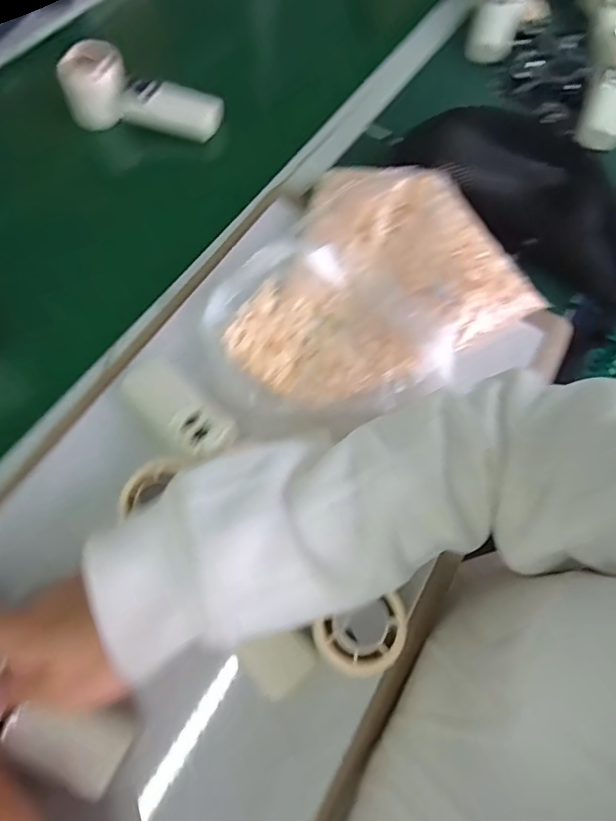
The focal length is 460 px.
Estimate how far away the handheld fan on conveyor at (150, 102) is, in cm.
51.6
